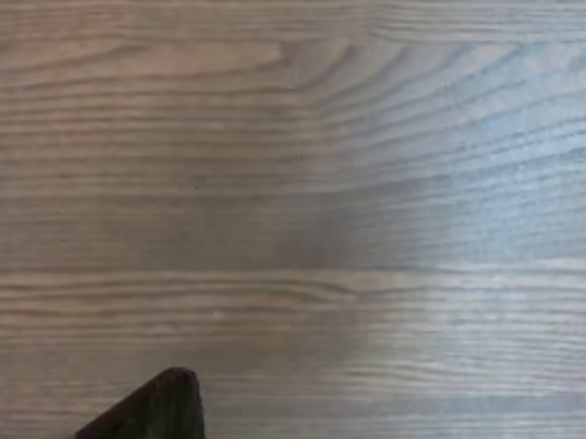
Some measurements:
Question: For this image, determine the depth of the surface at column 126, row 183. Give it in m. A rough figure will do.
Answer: ~0.44 m.

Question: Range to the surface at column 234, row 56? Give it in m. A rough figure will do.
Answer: ~0.43 m.

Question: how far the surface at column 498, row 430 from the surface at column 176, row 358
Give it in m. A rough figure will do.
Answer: ~0.18 m.

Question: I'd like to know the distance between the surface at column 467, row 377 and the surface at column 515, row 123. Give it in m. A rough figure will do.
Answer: ~0.14 m.

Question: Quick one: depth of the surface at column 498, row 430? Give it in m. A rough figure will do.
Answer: ~0.42 m.

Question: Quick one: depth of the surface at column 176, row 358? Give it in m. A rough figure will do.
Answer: ~0.44 m.

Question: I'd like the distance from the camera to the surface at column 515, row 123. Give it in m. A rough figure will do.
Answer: ~0.41 m.

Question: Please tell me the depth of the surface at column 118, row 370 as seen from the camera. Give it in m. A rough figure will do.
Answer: ~0.45 m.

